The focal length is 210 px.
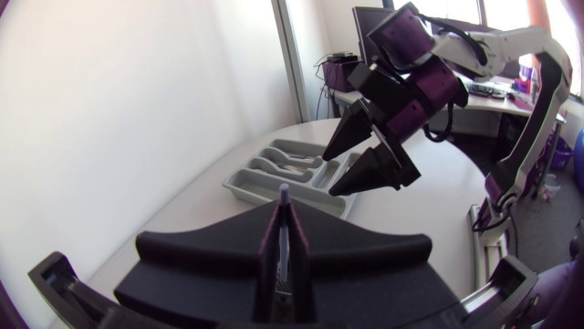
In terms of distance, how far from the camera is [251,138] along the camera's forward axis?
1.045 metres

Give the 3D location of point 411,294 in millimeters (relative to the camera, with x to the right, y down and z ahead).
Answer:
(27, 30, 29)

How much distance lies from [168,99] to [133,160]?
245mm

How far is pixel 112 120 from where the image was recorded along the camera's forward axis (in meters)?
0.465

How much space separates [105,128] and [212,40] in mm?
557

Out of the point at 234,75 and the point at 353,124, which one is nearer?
the point at 353,124

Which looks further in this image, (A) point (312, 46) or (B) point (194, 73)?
(A) point (312, 46)

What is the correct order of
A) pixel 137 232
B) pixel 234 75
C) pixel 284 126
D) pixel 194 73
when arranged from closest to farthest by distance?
1. pixel 137 232
2. pixel 194 73
3. pixel 234 75
4. pixel 284 126

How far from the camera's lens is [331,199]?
0.478m

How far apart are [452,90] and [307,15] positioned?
5.591 feet

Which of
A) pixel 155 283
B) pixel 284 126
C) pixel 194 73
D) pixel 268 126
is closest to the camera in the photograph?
pixel 155 283

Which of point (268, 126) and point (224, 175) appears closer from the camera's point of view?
point (224, 175)

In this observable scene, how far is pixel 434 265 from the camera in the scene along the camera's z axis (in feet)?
0.888

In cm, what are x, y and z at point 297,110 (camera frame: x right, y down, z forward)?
(6.7, -18.9, 99.4)

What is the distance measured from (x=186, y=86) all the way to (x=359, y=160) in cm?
70.5

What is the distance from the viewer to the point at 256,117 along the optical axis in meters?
1.068

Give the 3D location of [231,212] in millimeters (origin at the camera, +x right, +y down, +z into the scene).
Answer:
(-146, 178, 551)

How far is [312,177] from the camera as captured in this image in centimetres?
53.9

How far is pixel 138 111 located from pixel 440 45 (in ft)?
2.441

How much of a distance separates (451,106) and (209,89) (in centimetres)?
81.2

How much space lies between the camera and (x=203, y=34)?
0.716 m

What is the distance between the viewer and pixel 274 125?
1.208m

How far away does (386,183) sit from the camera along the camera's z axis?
0.622ft
